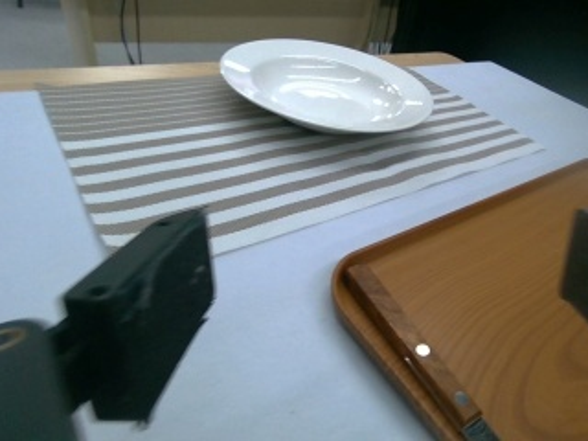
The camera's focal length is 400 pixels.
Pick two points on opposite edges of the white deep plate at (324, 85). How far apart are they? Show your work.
Real size ≈ 20.0 cm
Edge pixels: (221, 66), (430, 108)
Size in the image = √((430 - 221)² + (108 - 66)²) = 213 px
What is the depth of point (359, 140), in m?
0.380
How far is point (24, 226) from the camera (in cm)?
22.0
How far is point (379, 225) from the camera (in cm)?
28.8
